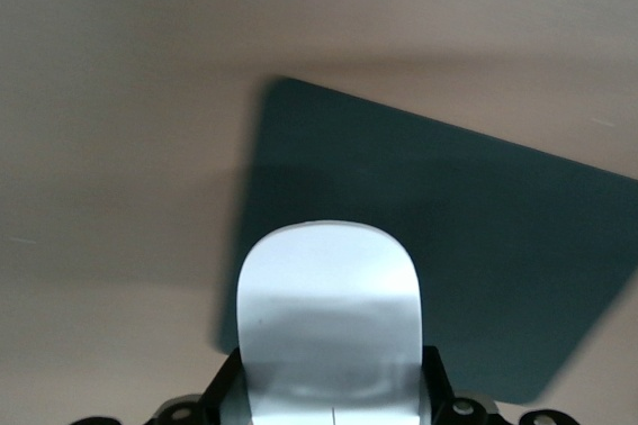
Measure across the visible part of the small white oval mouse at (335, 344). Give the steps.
Physical size ≈ 5.8 cm
Opposite edges: (240, 344), (421, 344)
Size in the image = 421 − 240 = 181 px
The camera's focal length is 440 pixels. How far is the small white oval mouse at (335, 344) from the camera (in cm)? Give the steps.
Depth = focal length × physical size ÷ size in the image = 440 × 5.8 ÷ 181 = 14.1 cm
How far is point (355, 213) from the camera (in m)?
0.206
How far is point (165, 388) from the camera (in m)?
0.262
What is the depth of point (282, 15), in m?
0.163
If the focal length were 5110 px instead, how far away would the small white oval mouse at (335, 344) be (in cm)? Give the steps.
Depth = focal length × physical size ÷ size in the image = 5110 × 5.8 ÷ 181 = 163.7 cm
